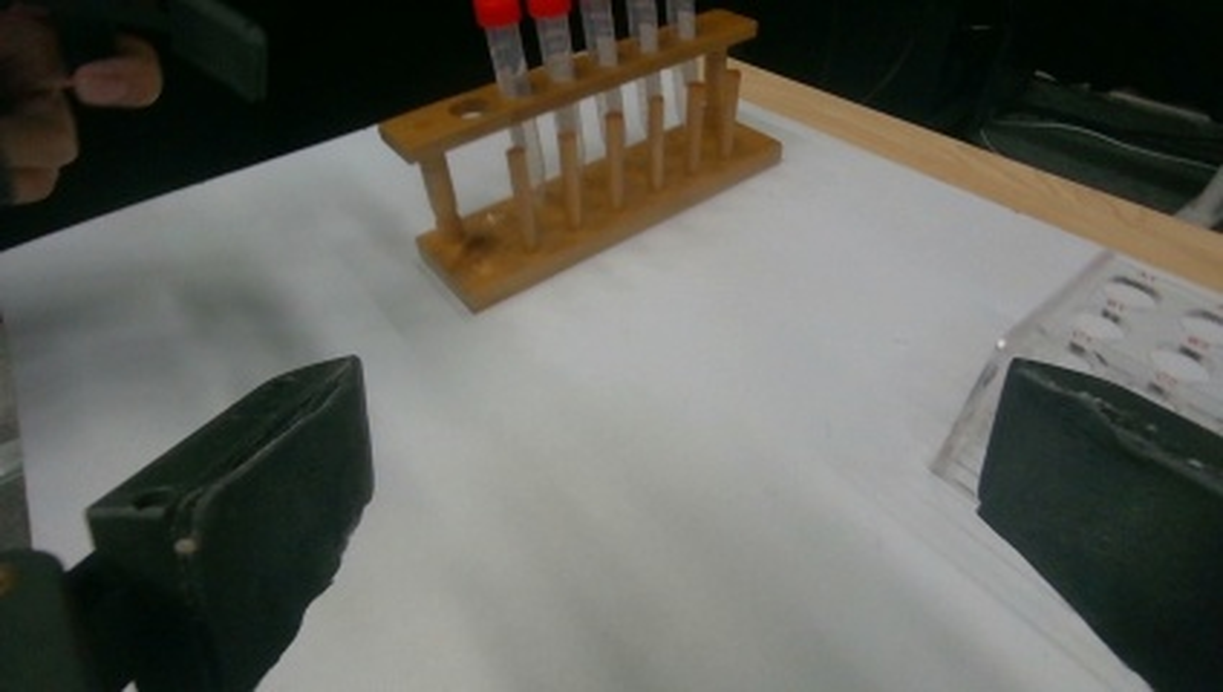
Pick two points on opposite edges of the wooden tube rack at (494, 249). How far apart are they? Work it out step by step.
Real size ~ 19.2 cm
Edge pixels: (437, 213), (738, 110)
Apparent size = sqrt((738 - 437)**2 + (213 - 110)**2) = 318 px
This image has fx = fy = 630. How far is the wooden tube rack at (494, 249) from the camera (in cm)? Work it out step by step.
Distance from the camera = focal length * real size / apparent size = 630 * 19.2 / 318 = 38.0 cm
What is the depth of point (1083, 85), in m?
1.791
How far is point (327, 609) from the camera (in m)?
0.224
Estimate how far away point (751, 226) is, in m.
0.381
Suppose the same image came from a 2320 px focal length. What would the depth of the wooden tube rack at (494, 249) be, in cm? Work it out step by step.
Distance from the camera = focal length * real size / apparent size = 2320 * 19.2 / 318 = 140.1 cm
